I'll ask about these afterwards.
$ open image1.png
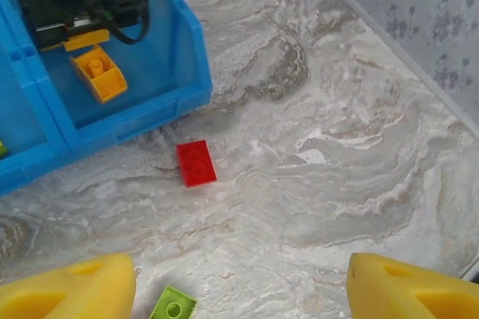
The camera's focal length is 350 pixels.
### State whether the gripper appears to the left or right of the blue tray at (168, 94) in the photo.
right

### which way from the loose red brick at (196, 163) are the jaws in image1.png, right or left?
right

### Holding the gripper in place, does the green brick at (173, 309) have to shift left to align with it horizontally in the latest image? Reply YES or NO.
NO

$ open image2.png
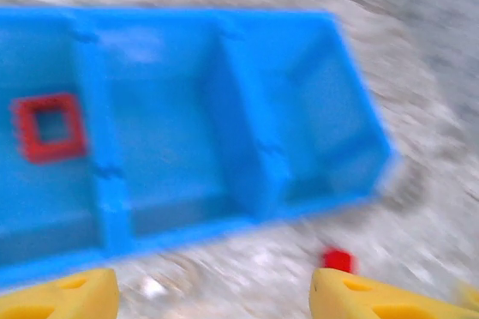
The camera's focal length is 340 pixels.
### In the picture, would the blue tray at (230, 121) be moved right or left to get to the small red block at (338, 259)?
right

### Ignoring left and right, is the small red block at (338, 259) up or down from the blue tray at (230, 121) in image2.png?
down

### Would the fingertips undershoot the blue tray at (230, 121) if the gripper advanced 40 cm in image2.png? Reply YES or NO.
NO

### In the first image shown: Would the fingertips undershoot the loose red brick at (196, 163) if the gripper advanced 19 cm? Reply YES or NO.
YES

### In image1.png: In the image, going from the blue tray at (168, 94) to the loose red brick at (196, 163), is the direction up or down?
down

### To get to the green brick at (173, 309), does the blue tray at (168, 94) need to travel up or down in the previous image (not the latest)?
down

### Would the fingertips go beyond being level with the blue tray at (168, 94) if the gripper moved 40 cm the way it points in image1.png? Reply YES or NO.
YES

